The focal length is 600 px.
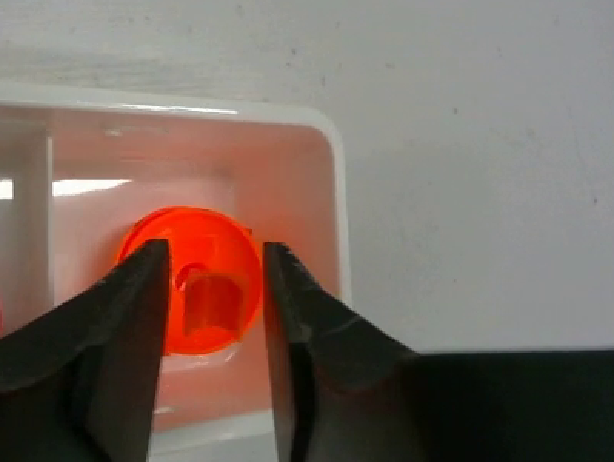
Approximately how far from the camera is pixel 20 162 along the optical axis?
0.192m

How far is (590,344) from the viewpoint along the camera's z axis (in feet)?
1.214

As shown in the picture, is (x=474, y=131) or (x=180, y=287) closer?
(x=180, y=287)

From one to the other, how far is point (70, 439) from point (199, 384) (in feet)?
0.470

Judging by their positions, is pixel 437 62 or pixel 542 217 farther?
pixel 542 217

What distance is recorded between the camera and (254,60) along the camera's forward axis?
0.840 feet

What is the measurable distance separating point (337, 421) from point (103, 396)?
39mm

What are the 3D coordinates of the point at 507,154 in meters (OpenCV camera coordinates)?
(0.110, -0.043, 0.342)

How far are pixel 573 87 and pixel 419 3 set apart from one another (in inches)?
5.04

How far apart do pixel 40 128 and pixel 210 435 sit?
9.9 cm

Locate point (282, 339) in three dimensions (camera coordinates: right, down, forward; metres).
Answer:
(-0.004, 0.016, 0.089)

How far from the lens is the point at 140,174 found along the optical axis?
0.219m

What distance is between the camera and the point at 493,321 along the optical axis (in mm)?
327

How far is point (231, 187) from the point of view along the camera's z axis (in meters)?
0.240

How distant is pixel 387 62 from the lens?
298 mm

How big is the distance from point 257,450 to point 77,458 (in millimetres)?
194

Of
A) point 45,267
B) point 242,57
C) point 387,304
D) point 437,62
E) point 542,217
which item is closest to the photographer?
point 45,267

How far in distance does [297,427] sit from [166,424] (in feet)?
0.369

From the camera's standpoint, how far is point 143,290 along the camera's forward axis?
0.107 meters

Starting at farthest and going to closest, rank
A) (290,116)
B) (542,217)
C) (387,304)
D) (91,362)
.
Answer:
1. (542,217)
2. (387,304)
3. (290,116)
4. (91,362)

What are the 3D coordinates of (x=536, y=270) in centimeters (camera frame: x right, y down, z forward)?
(12.6, 2.1, 34.8)

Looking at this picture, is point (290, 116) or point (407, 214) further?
point (407, 214)

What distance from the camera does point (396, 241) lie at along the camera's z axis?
0.294 metres
